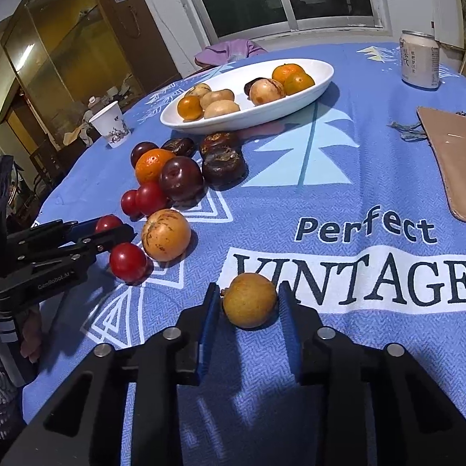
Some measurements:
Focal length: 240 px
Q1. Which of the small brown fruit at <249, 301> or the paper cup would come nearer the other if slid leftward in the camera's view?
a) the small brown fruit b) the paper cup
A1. a

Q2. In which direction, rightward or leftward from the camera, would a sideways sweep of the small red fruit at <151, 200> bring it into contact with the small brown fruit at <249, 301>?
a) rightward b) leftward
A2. a

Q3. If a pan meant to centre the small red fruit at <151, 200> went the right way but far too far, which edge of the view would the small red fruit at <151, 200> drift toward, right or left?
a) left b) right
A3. b

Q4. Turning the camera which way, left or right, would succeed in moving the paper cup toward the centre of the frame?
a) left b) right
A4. a

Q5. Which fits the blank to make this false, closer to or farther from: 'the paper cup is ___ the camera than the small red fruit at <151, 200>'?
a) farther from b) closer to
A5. b

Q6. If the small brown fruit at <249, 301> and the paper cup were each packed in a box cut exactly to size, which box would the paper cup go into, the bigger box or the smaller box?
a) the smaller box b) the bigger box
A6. b

